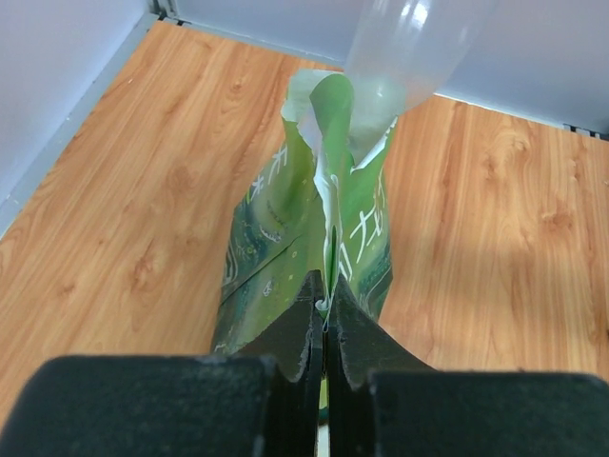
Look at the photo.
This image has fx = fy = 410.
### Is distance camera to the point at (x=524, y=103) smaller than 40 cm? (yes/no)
No

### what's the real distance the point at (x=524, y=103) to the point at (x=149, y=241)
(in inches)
22.8 in

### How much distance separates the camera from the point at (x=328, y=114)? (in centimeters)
16.3 cm

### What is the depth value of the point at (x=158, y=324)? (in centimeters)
40.7 cm

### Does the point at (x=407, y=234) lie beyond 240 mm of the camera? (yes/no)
Yes

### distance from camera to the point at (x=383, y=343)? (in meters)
0.084 m

